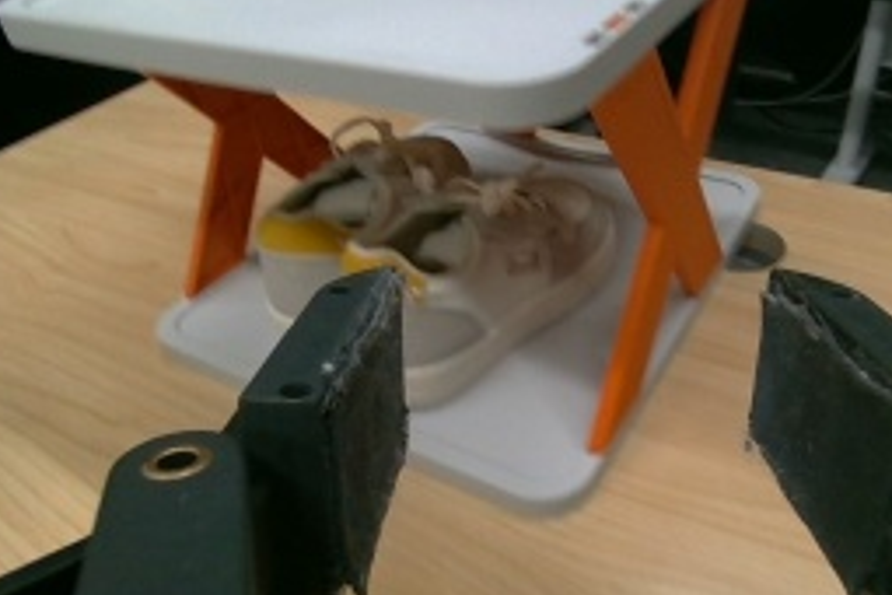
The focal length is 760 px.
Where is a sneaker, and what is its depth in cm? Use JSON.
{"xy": [498, 250], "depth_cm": 32.0}
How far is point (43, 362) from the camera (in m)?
0.383
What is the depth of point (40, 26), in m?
0.267
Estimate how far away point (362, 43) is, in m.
0.223
